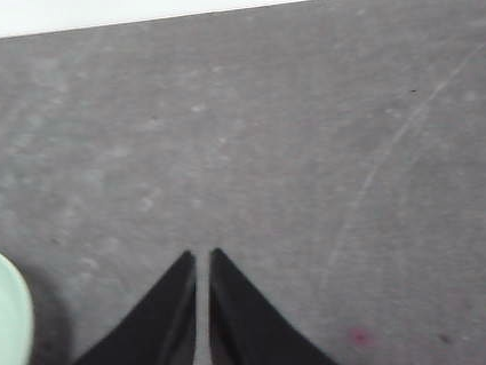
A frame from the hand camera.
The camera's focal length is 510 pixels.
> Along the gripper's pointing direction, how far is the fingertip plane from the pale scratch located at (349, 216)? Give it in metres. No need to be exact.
Close to 0.18 metres.
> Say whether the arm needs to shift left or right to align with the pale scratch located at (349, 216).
Should be right.
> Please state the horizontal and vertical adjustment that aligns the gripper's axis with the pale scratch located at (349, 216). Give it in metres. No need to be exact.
Go 0.09 metres right and 0.09 metres down.
